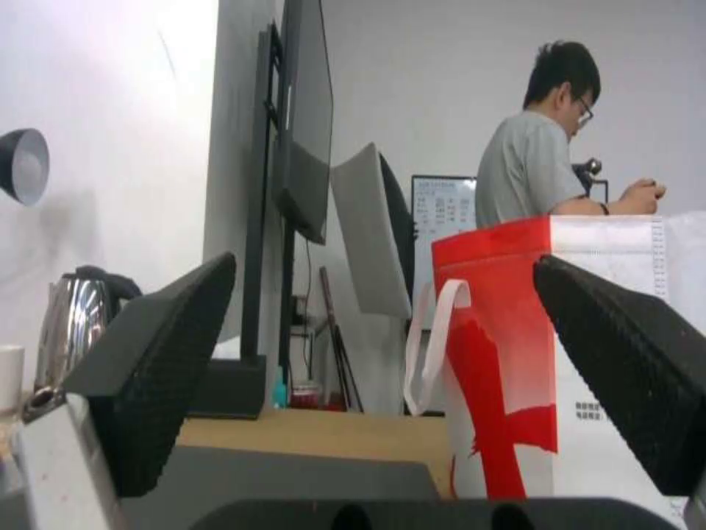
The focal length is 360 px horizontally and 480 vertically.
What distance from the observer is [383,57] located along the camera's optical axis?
10.838 ft

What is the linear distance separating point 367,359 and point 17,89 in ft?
8.749

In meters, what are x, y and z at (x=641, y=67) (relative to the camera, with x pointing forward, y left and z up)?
(3.148, -2.543, 1.335)

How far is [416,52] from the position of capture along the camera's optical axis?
10.799 ft

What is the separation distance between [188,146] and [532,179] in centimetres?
96.8

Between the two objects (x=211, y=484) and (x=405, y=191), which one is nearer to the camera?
(x=211, y=484)

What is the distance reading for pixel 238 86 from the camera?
1087mm

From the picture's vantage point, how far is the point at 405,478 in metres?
0.576

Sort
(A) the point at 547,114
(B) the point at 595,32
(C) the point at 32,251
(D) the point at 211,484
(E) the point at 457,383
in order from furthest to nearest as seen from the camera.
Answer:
(B) the point at 595,32
(A) the point at 547,114
(C) the point at 32,251
(D) the point at 211,484
(E) the point at 457,383

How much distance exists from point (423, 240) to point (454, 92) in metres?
1.185

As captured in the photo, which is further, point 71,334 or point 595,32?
point 595,32

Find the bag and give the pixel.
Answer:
[559, 347]

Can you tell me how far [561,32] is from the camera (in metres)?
3.209

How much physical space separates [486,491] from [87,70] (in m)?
1.126

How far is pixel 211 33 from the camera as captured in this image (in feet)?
2.990

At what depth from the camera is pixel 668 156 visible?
308.6cm

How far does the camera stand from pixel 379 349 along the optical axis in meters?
3.179

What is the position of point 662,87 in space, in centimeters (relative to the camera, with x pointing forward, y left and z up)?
(312.5, -270.5, 119.2)
